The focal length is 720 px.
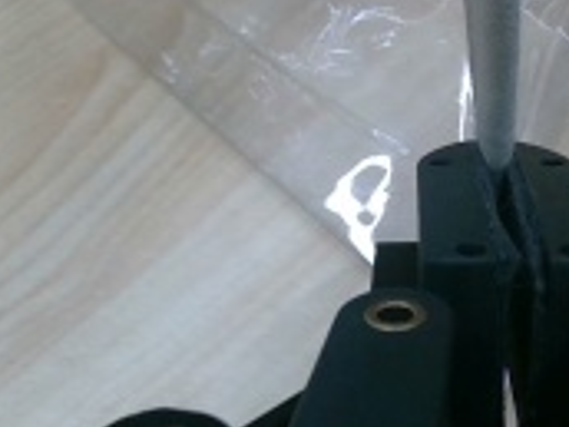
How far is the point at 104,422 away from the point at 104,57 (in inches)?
5.10

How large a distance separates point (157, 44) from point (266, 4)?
40 mm

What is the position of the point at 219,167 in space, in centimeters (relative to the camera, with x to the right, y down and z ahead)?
(-1.8, -1.4, 23.2)

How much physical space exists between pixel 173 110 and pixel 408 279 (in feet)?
0.552

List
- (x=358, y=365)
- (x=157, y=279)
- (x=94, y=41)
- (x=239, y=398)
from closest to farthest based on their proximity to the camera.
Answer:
(x=358, y=365) < (x=239, y=398) < (x=157, y=279) < (x=94, y=41)

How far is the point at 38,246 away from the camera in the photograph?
0.234m

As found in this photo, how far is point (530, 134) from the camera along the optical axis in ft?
0.686

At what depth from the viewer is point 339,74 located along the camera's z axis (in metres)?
0.239

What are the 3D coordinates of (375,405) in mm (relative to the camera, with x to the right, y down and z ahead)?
(8, 18, 65)

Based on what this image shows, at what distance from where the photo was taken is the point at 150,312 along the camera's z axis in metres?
0.212

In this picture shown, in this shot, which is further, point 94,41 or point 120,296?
point 94,41

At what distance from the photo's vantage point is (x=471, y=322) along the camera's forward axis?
0.083 meters

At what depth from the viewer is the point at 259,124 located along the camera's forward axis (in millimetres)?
237

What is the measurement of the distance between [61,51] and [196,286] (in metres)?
0.113

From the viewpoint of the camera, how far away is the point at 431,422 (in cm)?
6.2

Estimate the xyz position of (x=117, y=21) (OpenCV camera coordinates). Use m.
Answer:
(-0.057, -0.068, 0.278)

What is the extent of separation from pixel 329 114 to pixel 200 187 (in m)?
0.046

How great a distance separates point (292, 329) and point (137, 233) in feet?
0.194

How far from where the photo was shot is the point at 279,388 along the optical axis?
19.0 centimetres

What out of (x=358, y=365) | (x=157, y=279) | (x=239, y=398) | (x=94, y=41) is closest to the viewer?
(x=358, y=365)

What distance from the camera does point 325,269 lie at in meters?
0.204

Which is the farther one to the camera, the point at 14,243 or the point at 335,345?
the point at 14,243

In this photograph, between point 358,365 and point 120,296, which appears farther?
point 120,296
